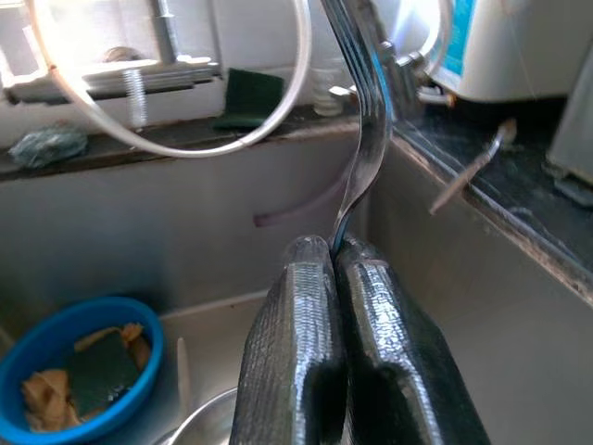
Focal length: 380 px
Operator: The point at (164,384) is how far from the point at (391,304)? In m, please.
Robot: approx 0.407 meters
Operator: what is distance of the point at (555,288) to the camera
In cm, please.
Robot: Its depth is about 21.1 centimeters.
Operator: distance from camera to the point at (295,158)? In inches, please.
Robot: 16.0 inches, roughly.
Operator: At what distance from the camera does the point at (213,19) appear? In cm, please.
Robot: The point at (213,19) sits about 34.6 centimeters away.
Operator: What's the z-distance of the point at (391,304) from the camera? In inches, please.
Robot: Approximately 2.5 inches.
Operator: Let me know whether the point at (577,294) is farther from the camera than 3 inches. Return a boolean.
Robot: true
